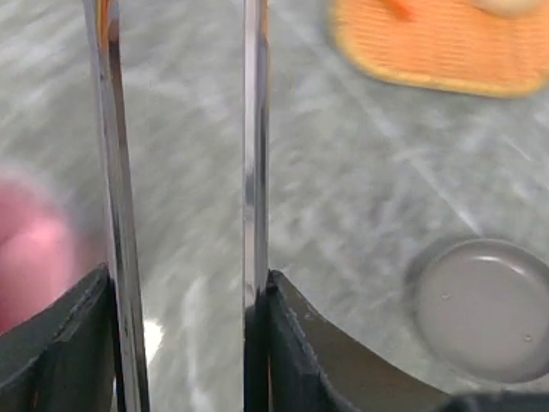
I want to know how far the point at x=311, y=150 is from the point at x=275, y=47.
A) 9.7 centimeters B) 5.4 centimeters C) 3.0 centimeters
A)
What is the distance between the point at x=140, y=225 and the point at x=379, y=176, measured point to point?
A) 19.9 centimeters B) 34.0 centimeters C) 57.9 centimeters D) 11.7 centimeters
A)
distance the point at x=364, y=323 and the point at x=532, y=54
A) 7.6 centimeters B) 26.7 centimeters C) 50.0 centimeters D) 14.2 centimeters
B)
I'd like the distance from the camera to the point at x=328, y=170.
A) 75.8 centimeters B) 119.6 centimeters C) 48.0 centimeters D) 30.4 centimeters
C)
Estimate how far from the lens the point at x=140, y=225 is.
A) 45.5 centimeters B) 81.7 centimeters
A)
